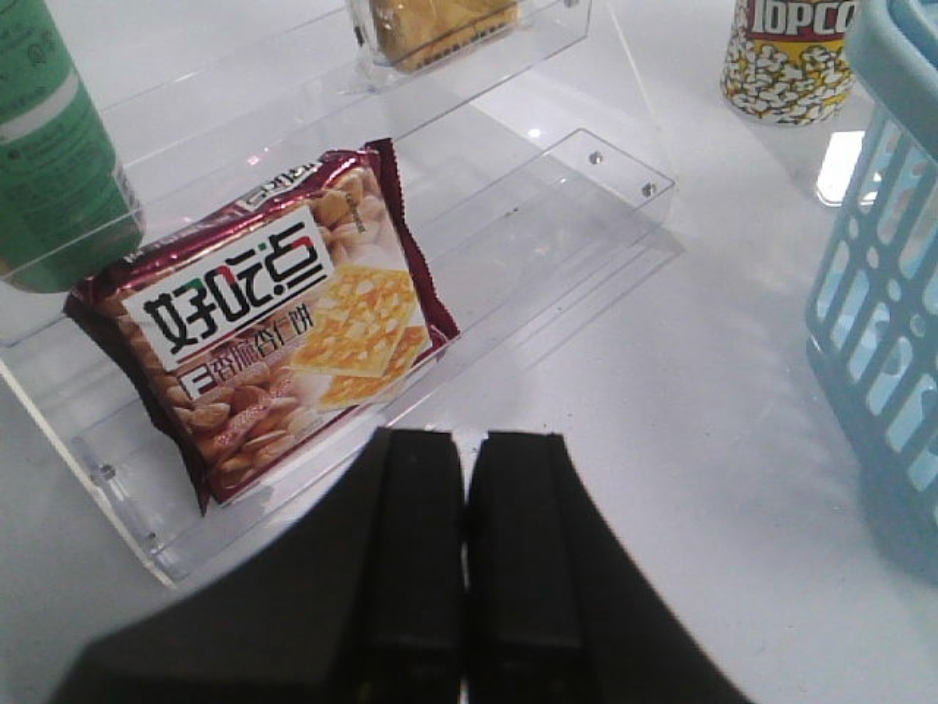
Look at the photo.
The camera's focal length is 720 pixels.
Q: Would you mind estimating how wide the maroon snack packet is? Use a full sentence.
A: Side to side, the width of the maroon snack packet is about 0.134 m.
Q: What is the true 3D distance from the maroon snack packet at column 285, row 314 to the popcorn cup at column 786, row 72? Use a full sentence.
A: The maroon snack packet at column 285, row 314 and the popcorn cup at column 786, row 72 are 0.381 m apart.
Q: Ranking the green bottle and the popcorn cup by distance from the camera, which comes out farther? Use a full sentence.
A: Comparing how far the green bottle and the popcorn cup are from the camera, the farther is the popcorn cup.
